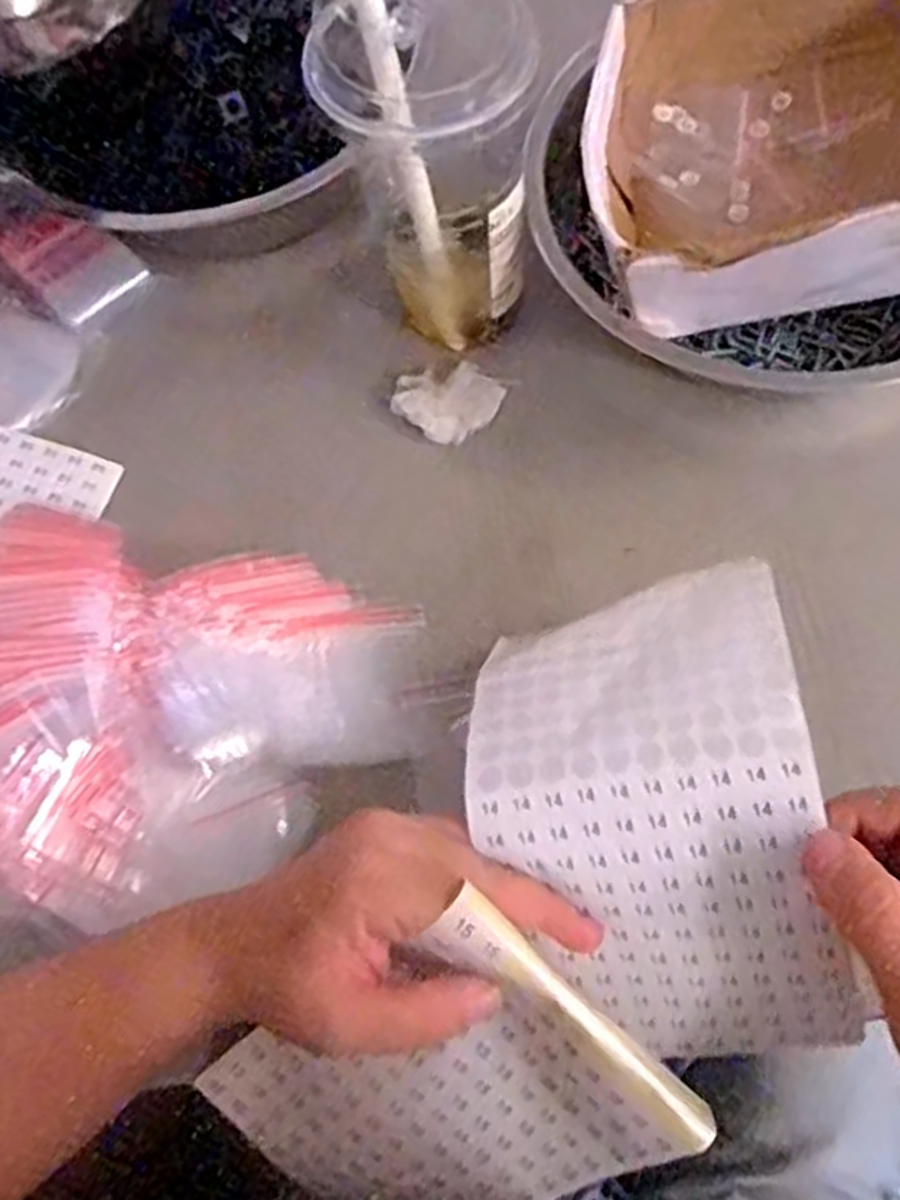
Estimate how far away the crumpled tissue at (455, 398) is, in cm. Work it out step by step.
Edges: (388, 396), (506, 396)
Actual size: about 6.1 cm
Apparent size = 506 - 388 = 118 px
Focal length: about 940 px
Depth = focal length * actual size / apparent size = 940 * 6.1 / 118 = 48.6 cm
